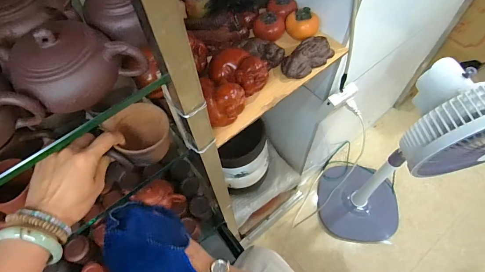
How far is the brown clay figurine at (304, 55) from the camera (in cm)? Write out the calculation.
Endpoints: (282, 72), (329, 42)
True span ≈ 9.9 cm
Apparent span = sqrt((329 - 282)^2 + (72 - 42)^2) = 56 px
Focal length ≈ 300 px
Depth = focal length * true span / apparent span = 300 * 9.9 / 56 = 53.0 cm
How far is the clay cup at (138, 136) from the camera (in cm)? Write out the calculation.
Endpoints: (125, 108), (159, 161)
True span ≈ 9.4 cm
Apparent span = sqrt((159 - 125)^2 + (161 - 108)^2) = 63 px
Depth = focal length * true span / apparent span = 300 * 9.4 / 63 = 44.8 cm
